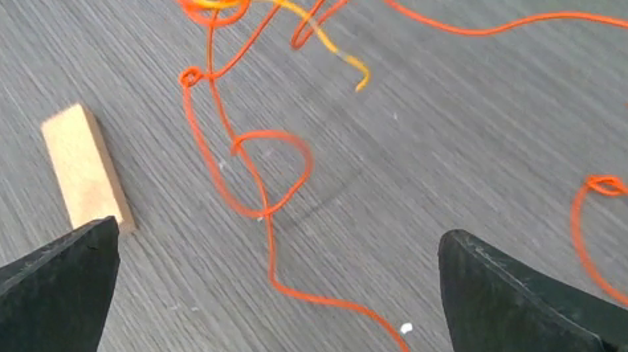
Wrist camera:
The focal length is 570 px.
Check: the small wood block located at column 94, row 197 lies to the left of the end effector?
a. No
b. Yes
b
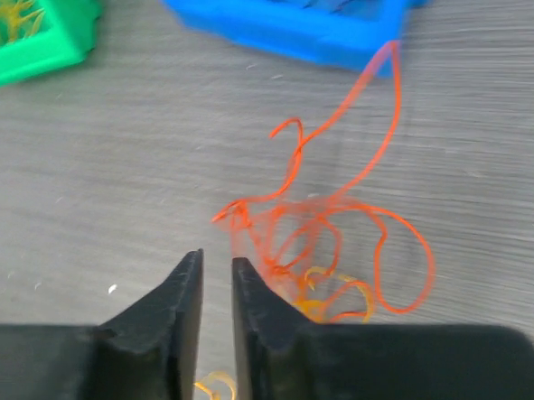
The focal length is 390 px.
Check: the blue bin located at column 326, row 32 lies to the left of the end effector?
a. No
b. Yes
a
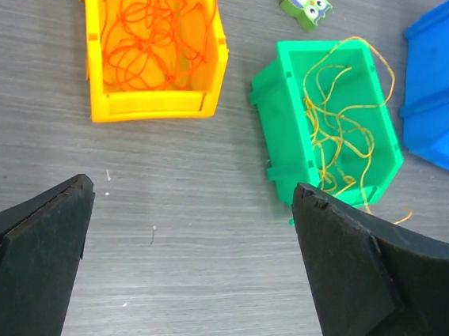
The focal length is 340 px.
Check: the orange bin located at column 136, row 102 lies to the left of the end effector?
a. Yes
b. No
a
